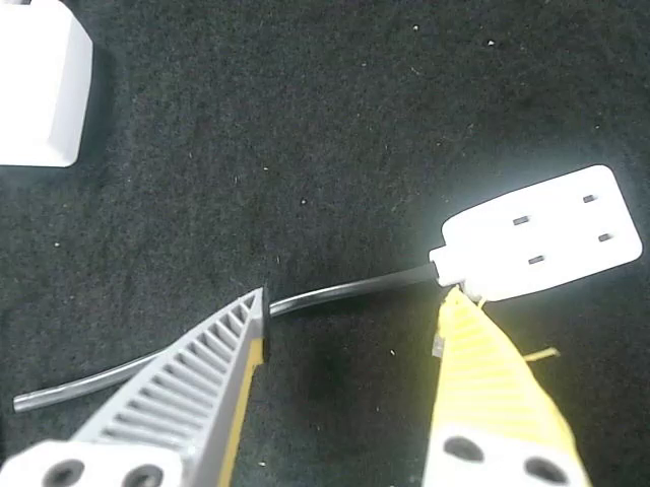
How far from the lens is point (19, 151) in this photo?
14.8 cm

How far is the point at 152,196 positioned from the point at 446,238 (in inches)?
3.90

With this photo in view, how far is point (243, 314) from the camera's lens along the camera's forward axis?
0.12 meters

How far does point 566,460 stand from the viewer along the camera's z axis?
73mm

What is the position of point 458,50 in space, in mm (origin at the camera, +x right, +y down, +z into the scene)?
(54, -69, 171)

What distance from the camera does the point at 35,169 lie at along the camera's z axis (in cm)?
16.2

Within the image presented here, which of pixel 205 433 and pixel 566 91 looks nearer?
pixel 205 433

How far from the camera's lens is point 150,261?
15.4 cm

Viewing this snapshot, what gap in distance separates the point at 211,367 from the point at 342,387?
0.06m

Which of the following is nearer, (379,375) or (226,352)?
(226,352)

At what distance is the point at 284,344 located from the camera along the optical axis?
0.15 meters

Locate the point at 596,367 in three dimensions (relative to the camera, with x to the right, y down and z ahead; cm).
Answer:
(8.9, 4.1, 14.6)

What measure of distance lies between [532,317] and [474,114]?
0.239 ft

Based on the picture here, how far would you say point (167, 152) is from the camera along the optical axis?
0.16 metres

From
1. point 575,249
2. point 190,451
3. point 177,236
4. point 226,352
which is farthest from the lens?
point 177,236

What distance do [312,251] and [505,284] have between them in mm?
60

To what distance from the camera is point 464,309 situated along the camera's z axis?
4.64 inches

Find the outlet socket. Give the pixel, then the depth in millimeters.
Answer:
[538, 231], 135 millimeters
